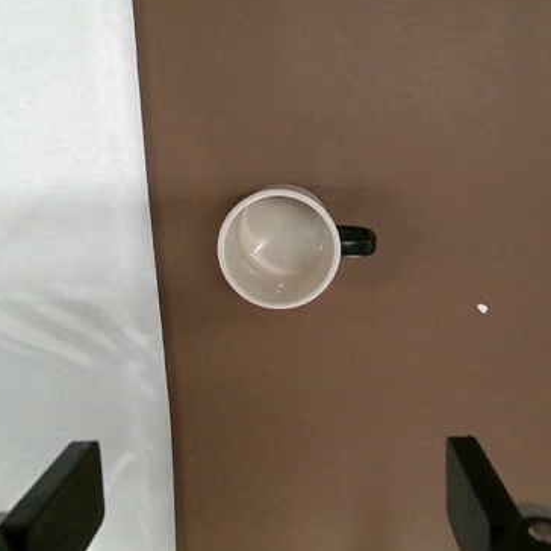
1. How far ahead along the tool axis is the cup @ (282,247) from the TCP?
The cup @ (282,247): 37.7 cm.
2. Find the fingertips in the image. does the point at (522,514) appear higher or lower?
In the image, the point at (522,514) appears lower than the fingertips.
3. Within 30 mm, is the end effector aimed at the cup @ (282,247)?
Yes
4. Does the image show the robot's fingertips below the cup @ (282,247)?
Yes.
